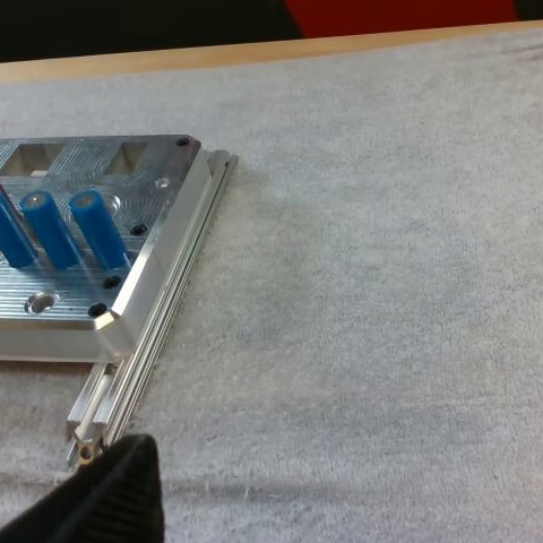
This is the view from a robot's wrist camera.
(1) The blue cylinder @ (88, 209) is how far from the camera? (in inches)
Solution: 15.4 inches.
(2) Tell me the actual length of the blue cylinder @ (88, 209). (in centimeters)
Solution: 4.9 centimeters.
